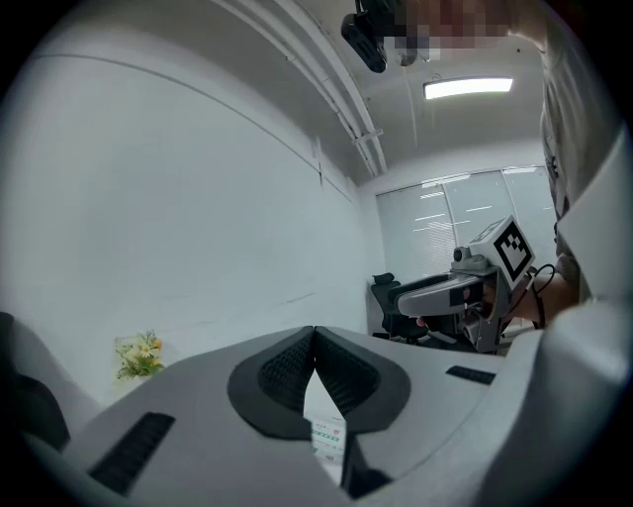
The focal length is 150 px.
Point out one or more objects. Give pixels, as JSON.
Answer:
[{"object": "pack", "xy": [329, 438]}]

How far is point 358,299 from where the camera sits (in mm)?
1660

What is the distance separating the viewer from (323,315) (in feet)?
3.397

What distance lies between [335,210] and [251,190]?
0.955 meters

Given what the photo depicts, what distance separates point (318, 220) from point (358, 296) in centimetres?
104.4

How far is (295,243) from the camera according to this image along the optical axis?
0.889 meters

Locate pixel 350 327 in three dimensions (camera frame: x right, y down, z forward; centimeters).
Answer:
(35.7, 75.1, 139.8)

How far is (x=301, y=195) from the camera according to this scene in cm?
100.0

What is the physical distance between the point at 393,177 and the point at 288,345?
2710mm

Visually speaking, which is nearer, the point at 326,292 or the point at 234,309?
the point at 234,309

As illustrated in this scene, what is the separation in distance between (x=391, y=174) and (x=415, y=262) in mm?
1453

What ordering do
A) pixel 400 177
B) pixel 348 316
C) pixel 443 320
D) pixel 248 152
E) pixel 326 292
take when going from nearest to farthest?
1. pixel 443 320
2. pixel 248 152
3. pixel 326 292
4. pixel 348 316
5. pixel 400 177

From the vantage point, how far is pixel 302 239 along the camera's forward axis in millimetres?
950

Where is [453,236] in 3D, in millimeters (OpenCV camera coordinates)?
(1894, -233, 1609)

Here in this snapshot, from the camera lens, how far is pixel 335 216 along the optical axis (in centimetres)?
143.8

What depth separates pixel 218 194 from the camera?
52.2cm

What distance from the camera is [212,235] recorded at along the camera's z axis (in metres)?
0.492

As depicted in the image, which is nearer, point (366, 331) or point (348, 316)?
point (348, 316)
